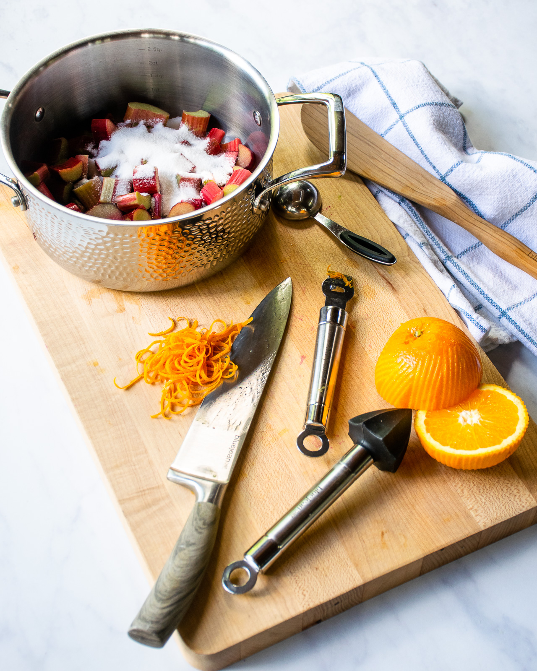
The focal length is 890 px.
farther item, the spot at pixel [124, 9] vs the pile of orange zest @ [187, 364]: the spot at pixel [124, 9]
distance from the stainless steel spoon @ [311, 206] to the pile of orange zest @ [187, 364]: 0.189 m
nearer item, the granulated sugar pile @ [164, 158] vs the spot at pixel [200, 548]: the spot at pixel [200, 548]
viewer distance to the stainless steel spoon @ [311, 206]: 0.760 m
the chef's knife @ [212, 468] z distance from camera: 0.626 m
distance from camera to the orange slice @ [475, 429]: 0.625 m
